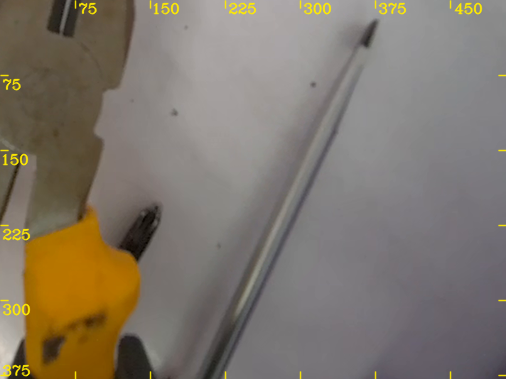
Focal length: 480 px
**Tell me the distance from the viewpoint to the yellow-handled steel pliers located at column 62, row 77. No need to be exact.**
74 millimetres

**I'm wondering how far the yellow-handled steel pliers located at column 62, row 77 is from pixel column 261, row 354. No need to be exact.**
84 millimetres

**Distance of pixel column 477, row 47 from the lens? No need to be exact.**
126 millimetres

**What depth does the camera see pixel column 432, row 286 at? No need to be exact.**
138 millimetres

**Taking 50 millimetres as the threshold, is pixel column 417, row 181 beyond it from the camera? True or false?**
True

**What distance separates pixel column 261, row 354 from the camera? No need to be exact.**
131 millimetres

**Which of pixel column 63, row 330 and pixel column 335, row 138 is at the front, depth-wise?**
Pixel column 63, row 330

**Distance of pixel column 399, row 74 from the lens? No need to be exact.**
122 millimetres

